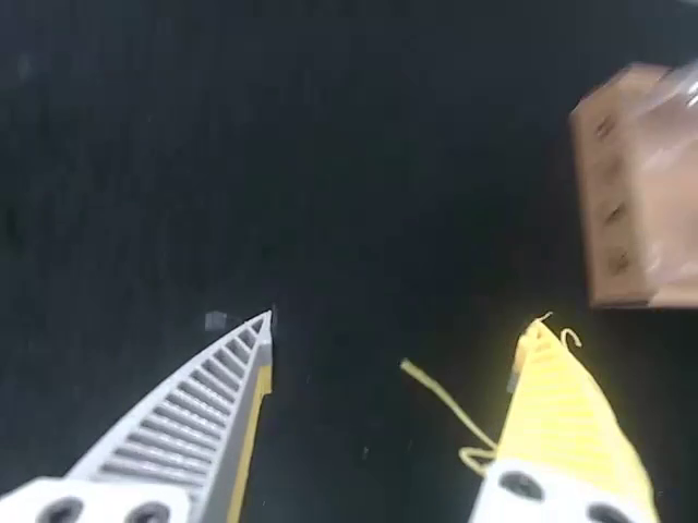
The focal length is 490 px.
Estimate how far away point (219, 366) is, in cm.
10.8
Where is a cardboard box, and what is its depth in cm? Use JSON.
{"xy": [638, 184], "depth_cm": 34.5}
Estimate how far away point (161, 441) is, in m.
0.088
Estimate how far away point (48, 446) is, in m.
0.277
